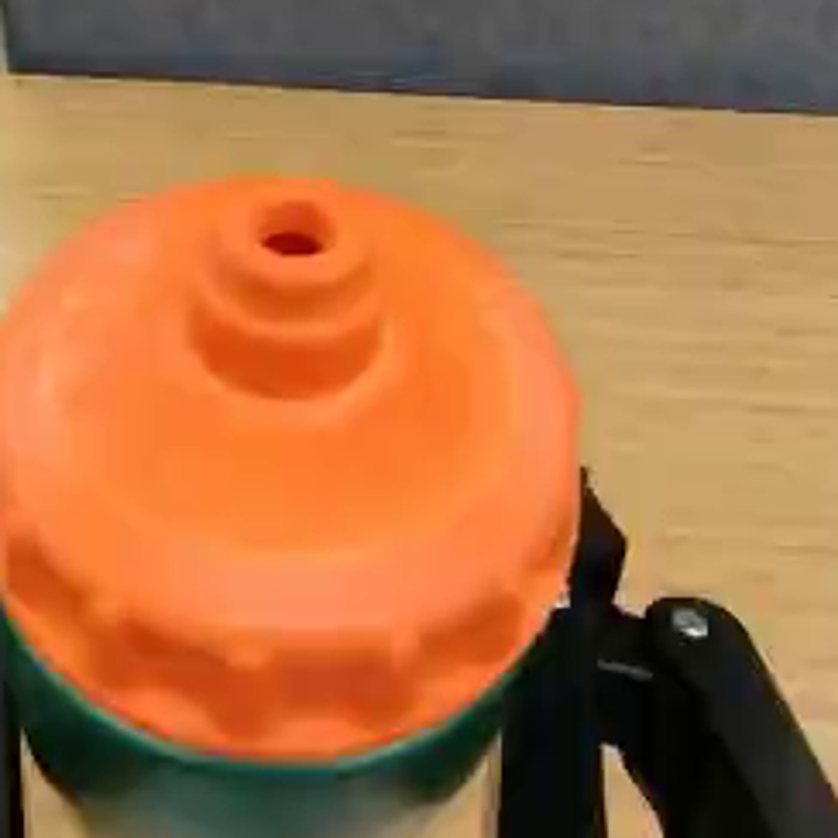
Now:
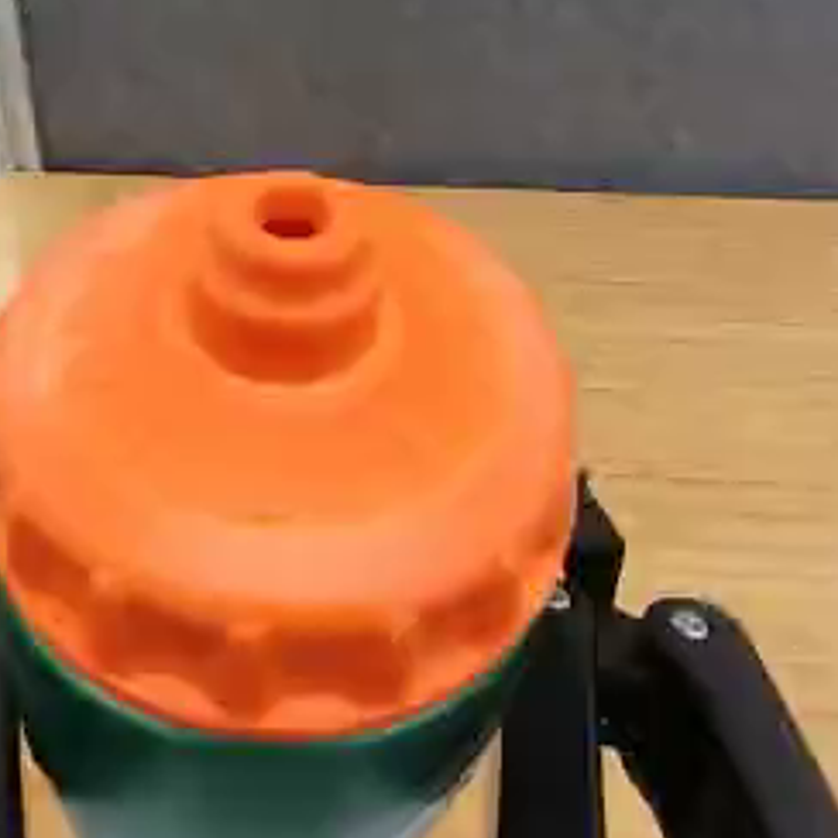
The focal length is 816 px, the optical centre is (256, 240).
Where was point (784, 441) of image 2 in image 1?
out of view
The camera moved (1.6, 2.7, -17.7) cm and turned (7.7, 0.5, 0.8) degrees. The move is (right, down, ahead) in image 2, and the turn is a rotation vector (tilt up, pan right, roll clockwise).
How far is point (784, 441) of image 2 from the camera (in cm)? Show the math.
Match in image 1: out of view, so can't triangulate
Depth by eye ≈ 50.6 cm
